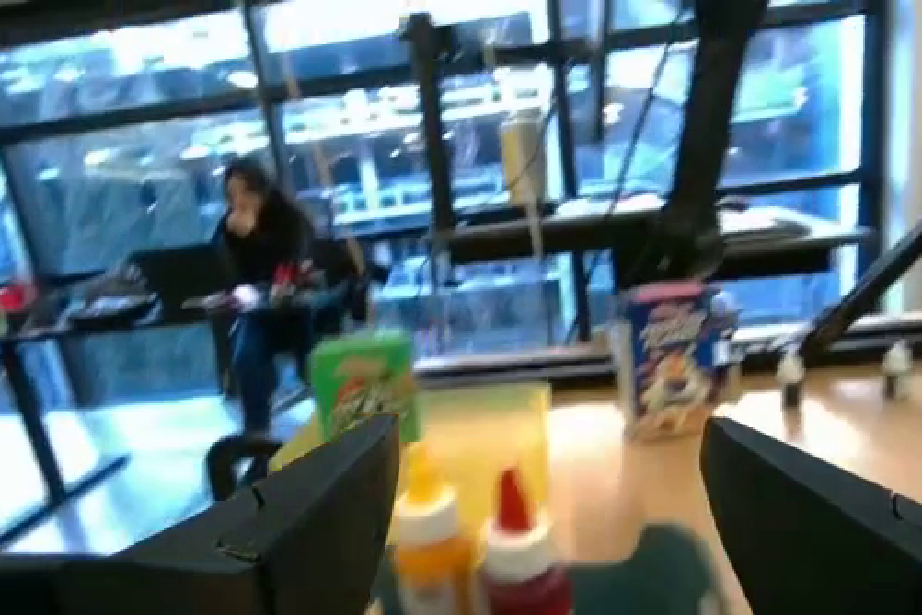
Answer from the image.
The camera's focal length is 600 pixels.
Compute the lateral displacement of the yellow bottle at <435, 564> from the center of the fingertips. I need it in centimeters. Answer in a sentence. Seen from the wrist camera, the yellow bottle at <435, 564> is offset from the fingertips by 3.5 centimetres to the left.
up or down in the picture so the gripper points at the yellow bottle at <435, 564>
Answer in a sentence. In the gripper's camera frame, the direction toward the yellow bottle at <435, 564> is down.
How far does the hand have to reach forward to get level with the yellow bottle at <435, 564>, in centimeters? Answer in a sentence. To be level with the yellow bottle at <435, 564>, the gripper must still advance 10.6 centimetres.
